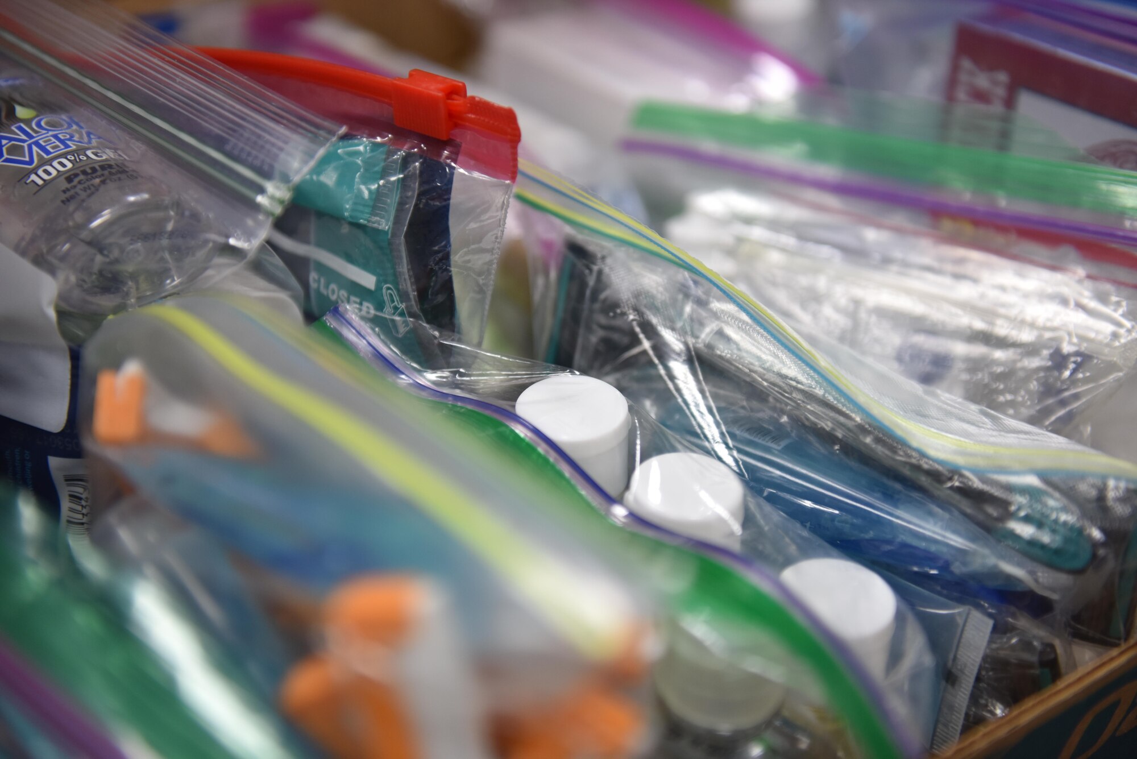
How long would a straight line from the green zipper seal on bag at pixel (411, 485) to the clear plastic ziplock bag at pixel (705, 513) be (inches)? 3 inches
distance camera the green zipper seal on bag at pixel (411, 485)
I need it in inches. 10 inches
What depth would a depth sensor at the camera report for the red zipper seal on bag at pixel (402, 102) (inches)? 14 inches
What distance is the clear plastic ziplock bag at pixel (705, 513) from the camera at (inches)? 11 inches
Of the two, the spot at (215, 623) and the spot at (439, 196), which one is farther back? the spot at (439, 196)
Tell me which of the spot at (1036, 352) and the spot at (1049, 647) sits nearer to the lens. the spot at (1049, 647)
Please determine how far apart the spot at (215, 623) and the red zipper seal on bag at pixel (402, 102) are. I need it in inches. 7 inches
